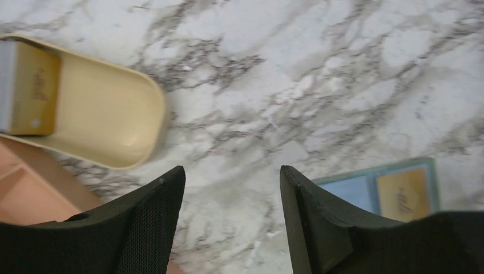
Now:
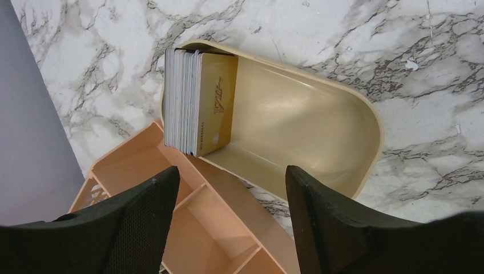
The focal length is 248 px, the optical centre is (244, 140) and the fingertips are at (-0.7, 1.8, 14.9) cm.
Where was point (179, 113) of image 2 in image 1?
out of view
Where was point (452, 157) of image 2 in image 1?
[217, 124]
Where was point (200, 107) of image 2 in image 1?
[13, 86]
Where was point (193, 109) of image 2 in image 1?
[6, 87]
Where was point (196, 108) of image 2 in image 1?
[9, 87]
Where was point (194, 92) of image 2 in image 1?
[6, 73]
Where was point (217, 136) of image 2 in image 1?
[38, 121]
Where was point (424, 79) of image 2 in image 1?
[195, 76]
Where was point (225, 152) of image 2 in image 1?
[49, 139]
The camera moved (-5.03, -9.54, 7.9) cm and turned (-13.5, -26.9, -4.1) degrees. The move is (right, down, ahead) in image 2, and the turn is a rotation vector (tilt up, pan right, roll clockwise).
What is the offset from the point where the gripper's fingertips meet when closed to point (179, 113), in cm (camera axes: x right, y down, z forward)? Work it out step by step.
Same point in image 1: out of view, so can't triangulate
Depth: about 21.0 cm
Right of the camera = (x - centre x) * depth / focal length = (179 - 244) * 21.0 / 248 = -5.5 cm
Down from the camera = (y - centre y) * depth / focal length = (113 - 140) * 21.0 / 248 = -2.3 cm
Offset = (right, down, depth) - fingertips = (-5.5, -2.3, 21.0) - (-0.7, 1.8, 14.9) = (-4.8, -4.1, 6.1) cm
Between the fingers? no
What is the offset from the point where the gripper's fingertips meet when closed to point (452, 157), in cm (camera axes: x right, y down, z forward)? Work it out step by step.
Same point in image 1: (217, 124)
Lens distortion: small
Corrected for the turn = (217, 124) rotated by (13.5, 26.9, 4.1) degrees = (343, 61)
Parallax in x = 343 - 452 = -109 px
Pixels from centre = 343 - 244 = 99 px
Depth = (focal length * move right - pixels from centre * move ahead) / parallax = (248 * (-5.03) - 99 * 7.9) / (-109) = (-1247.44 - 782.1) / (-109) = -2029.54 / (-109) = 18.6 cm
Right of the camera: about 15.8 cm
Down from the camera: about 1.3 cm
Offset = (right, down, depth) - fingertips = (15.8, 1.3, 18.6) - (-0.7, 1.8, 14.9) = (16.5, -0.5, 3.7) cm
Between the fingers? no
